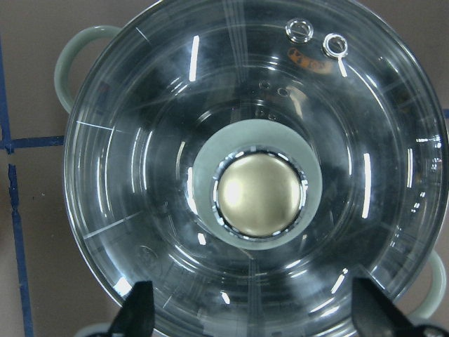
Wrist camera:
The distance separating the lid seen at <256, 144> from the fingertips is 0.071 metres.
